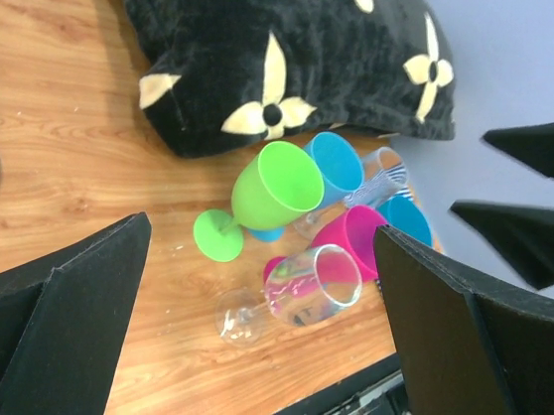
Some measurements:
1. Would pulling the blue cup located at (400, 211) to the right bring it closer to the centre of the photo?
1) no 2) yes
1
2. If the green cup located at (277, 177) and the blue cup located at (400, 211) traded places, would the green cup located at (277, 177) then be on the left or right of the blue cup located at (400, 211) in the photo?
1) left 2) right
2
